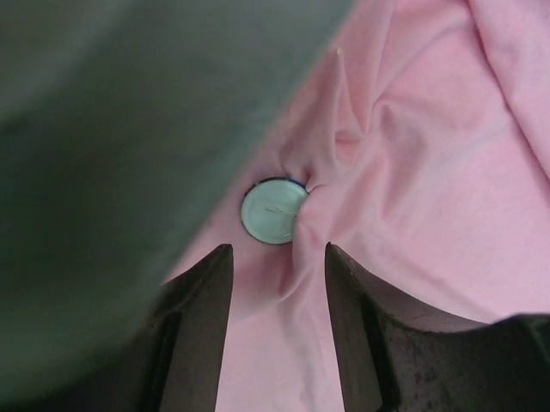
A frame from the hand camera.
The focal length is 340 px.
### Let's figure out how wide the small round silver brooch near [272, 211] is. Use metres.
0.032 metres.

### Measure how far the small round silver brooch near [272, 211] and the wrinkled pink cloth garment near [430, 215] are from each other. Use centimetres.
10.1 centimetres.

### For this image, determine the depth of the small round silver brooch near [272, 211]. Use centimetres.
19.4 centimetres.

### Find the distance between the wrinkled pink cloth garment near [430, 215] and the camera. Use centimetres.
21.3 centimetres.

